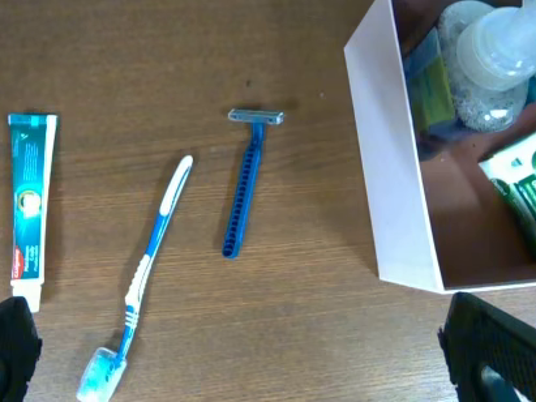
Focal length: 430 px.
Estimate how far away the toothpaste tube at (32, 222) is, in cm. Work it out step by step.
Actual size ≈ 14.4 cm
Opposite edges: (32, 114), (32, 311)
Apparent size = 311 - 114 = 197 px
Depth = focal length × actual size / apparent size = 430 × 14.4 / 197 = 31.4 cm
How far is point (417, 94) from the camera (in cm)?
28.1
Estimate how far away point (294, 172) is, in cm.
33.3
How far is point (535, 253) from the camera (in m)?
0.321
